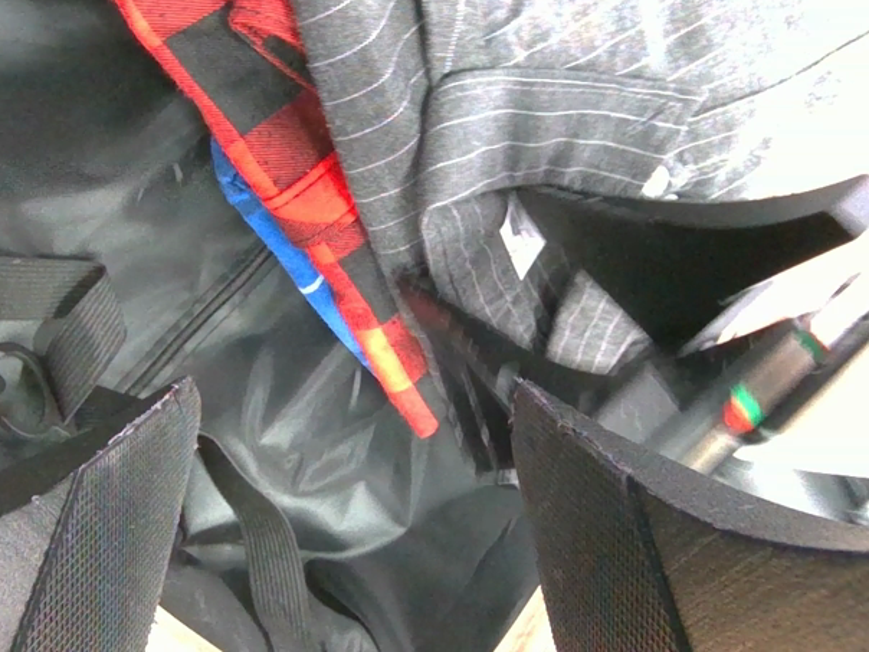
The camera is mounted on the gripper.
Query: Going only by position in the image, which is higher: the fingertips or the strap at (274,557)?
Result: The fingertips
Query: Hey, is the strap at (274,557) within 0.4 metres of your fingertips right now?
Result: Yes
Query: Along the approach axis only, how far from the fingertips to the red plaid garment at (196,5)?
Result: 0.12 metres
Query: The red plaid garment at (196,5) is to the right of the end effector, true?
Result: No
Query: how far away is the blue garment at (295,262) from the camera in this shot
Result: 0.25 metres
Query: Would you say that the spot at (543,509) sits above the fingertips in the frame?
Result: No
